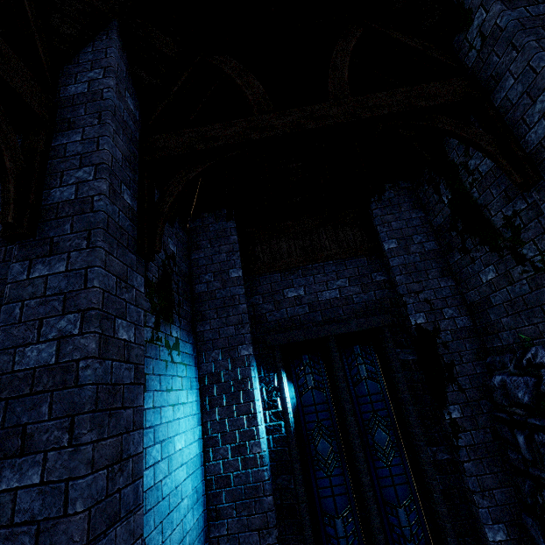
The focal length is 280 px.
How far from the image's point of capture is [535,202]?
3438 millimetres

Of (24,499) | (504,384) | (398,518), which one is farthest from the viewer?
(398,518)

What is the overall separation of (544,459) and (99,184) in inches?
231

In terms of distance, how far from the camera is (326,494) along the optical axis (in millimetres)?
4558

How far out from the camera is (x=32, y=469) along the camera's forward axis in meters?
1.80

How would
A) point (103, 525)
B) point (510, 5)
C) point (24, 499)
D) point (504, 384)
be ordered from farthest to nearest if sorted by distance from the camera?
point (504, 384)
point (510, 5)
point (103, 525)
point (24, 499)

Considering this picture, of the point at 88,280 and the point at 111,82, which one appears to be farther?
the point at 111,82

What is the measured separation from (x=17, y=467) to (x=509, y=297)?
566cm

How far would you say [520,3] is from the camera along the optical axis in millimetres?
3168

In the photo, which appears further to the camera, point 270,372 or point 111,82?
point 270,372

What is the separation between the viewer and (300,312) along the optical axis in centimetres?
538

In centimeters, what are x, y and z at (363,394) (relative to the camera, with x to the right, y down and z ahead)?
(165, 222, 507)

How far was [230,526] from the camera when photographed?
4.01m

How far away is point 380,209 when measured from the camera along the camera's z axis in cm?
576

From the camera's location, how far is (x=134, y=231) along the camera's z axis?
308 centimetres

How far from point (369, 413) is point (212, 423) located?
2.73 m

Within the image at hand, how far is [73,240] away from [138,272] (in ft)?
2.23

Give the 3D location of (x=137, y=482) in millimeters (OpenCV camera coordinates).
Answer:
(-1117, 1736, 2295)

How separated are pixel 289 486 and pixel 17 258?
469 centimetres

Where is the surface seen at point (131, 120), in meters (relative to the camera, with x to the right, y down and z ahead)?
(-1.78, -1.92, 3.57)

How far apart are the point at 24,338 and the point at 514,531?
6179 mm

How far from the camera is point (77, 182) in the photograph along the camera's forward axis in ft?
8.82
